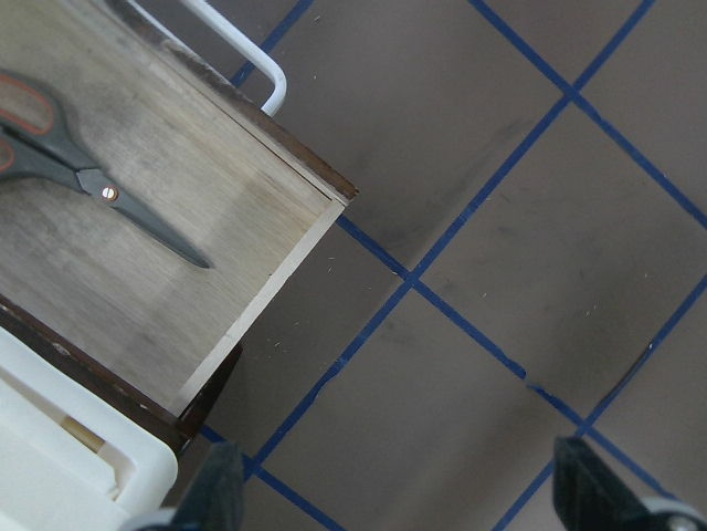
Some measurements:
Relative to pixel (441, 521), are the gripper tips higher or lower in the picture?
Higher.
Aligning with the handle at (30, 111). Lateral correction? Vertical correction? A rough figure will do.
Left 23 cm, up 14 cm.
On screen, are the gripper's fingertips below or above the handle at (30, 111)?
Below.
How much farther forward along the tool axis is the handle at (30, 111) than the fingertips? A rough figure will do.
20 cm.
